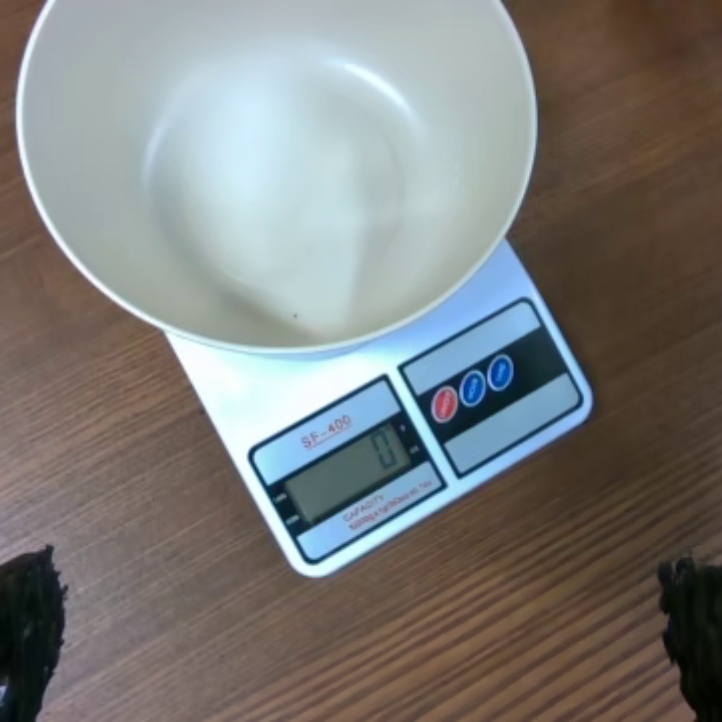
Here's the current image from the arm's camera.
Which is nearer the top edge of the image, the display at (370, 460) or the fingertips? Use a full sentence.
The display at (370, 460) is nearer the top of the image than the fingertips.
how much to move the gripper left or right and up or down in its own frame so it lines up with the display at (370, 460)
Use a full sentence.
The sideways and vertical offset from the gripper's axis to the display at (370, 460) is 0.3 cm left and 8.6 cm down.
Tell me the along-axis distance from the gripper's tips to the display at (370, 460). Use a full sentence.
The display at (370, 460) lies ahead of the gripper tips, along the gripper axis, by 15.9 cm.
